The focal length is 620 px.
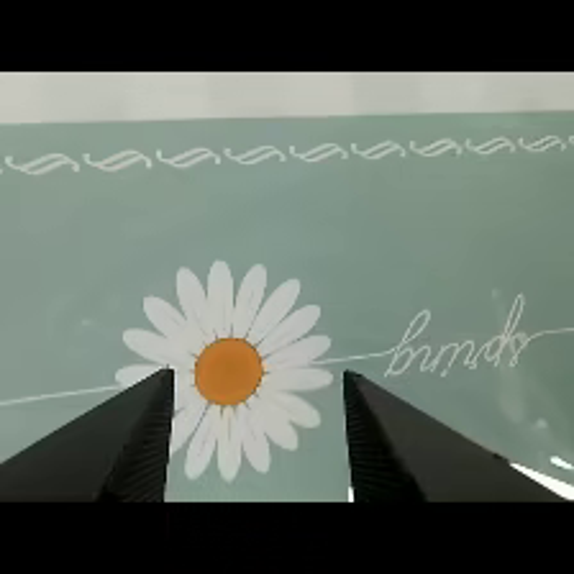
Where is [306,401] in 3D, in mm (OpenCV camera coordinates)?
(22, 59, 346)

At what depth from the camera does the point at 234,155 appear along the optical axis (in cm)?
31.5

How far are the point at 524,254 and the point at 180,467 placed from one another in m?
0.236

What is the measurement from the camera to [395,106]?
1.091 feet

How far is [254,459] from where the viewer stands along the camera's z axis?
344 mm

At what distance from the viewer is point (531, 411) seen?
0.389 m

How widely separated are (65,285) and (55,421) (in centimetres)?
7.0

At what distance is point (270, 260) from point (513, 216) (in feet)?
0.495

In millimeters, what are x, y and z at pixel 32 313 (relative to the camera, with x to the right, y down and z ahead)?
(-115, 8, 300)

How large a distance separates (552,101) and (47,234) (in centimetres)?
29.0

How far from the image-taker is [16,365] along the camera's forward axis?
302mm

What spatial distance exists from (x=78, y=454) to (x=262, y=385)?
0.260 metres

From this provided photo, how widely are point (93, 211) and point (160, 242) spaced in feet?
0.116

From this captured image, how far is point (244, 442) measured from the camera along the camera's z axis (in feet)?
1.117

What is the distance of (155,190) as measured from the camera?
307 mm

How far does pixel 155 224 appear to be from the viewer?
0.310 metres

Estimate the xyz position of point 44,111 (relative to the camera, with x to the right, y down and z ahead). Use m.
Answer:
(-0.104, -0.087, 0.287)

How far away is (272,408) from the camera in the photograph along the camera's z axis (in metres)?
0.342
